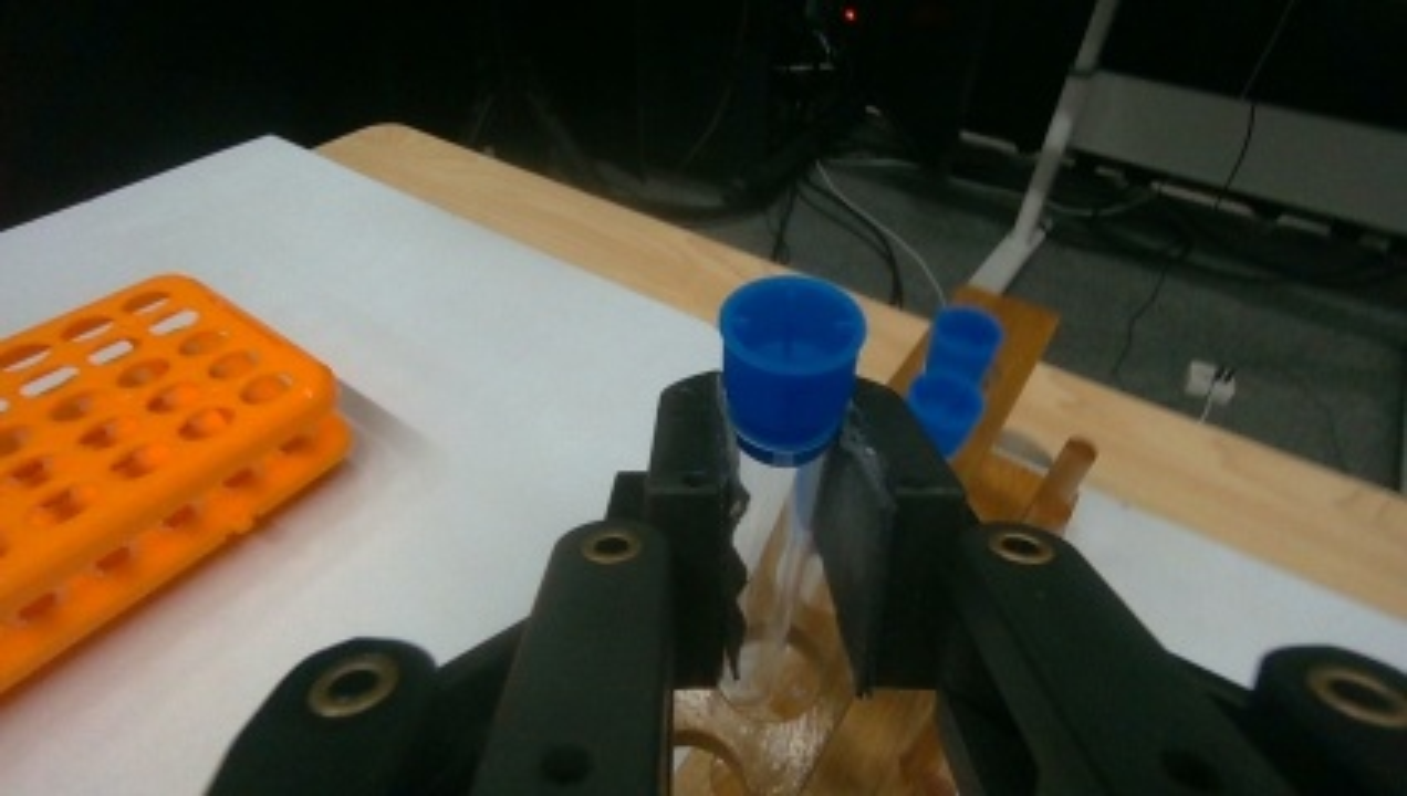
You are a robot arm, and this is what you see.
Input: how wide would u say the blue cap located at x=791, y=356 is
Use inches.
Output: Around 0.5 in.
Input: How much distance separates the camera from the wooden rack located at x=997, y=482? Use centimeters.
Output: Around 28.0 cm.
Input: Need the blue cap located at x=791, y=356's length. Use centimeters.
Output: Around 2.0 cm.
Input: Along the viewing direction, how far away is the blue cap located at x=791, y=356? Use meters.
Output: Around 0.073 m.
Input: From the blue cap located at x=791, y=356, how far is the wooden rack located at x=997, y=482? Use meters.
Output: Around 0.236 m.
